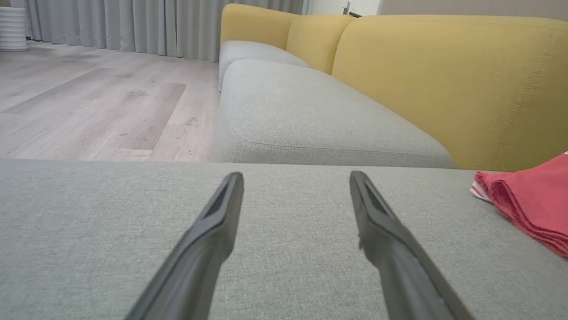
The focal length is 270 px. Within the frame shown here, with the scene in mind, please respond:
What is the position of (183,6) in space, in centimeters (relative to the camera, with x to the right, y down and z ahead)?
(-112.2, -172.3, 302.7)

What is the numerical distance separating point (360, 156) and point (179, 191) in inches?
15.25

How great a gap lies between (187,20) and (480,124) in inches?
129.32

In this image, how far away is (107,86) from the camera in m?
1.785

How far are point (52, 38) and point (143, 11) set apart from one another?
102.1 cm

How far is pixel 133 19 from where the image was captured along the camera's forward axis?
2.984 meters

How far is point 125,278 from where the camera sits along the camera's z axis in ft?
0.557

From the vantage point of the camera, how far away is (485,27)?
2.188ft

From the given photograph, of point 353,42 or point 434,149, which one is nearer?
point 434,149

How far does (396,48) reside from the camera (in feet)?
3.227

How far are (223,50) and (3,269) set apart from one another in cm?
222.9

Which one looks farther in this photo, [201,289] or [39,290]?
[39,290]

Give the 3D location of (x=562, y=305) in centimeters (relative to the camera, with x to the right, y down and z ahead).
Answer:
(21.2, 11.2, 18.7)

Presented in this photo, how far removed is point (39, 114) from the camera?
4.113 feet

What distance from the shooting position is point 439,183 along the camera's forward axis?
1.208 feet

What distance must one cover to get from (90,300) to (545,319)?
0.977ft

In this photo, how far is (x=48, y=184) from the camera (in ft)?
0.832

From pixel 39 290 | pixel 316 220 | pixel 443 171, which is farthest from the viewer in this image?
pixel 443 171

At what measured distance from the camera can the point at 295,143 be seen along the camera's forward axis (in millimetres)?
529

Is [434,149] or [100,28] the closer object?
[434,149]

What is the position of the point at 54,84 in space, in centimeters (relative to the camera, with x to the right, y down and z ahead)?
(-141.6, -46.7, 166.4)

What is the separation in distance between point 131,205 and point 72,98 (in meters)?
1.676

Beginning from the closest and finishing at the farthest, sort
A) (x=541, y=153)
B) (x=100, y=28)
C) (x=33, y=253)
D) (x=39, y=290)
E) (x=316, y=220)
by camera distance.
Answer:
(x=39, y=290) < (x=33, y=253) < (x=316, y=220) < (x=541, y=153) < (x=100, y=28)
